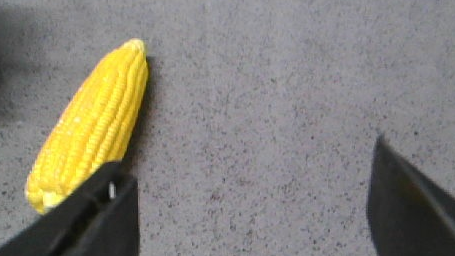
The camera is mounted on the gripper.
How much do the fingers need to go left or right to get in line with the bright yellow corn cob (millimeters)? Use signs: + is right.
-104

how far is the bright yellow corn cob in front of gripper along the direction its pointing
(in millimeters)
188

